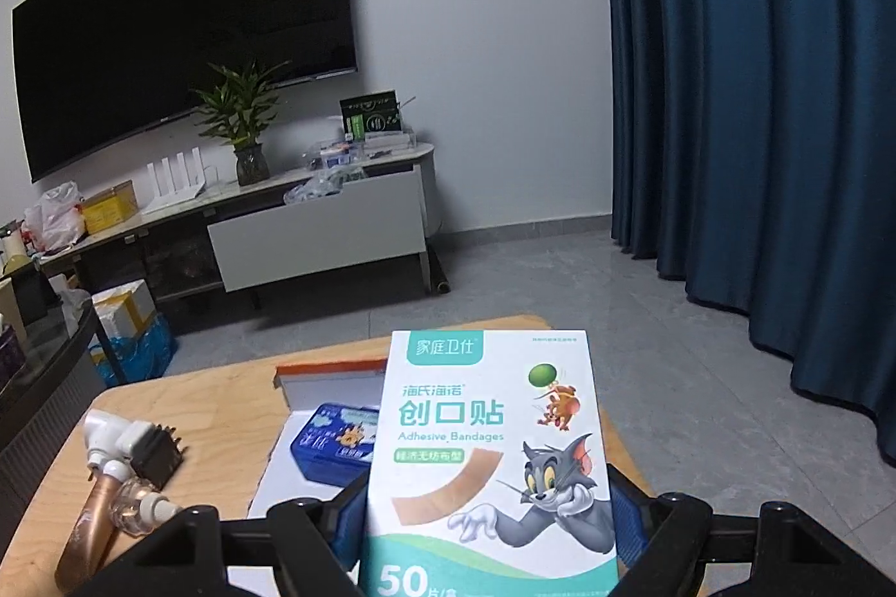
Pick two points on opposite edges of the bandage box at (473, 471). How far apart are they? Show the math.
True span: about 6.1 cm
Opposite edges: (371, 471), (606, 472)
Span in the image = sqrt((606 - 371)^2 + (472 - 471)^2) = 235 px
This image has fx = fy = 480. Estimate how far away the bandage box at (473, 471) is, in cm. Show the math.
Distance from the camera = focal length * true span / span in the image = 480 * 6.1 / 235 = 12.5 cm
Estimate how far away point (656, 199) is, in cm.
149.2
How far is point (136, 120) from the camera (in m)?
1.193
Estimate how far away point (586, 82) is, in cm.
150.1
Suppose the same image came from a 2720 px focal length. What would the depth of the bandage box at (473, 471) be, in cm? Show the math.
Distance from the camera = focal length * true span / span in the image = 2720 * 6.1 / 235 = 70.6 cm
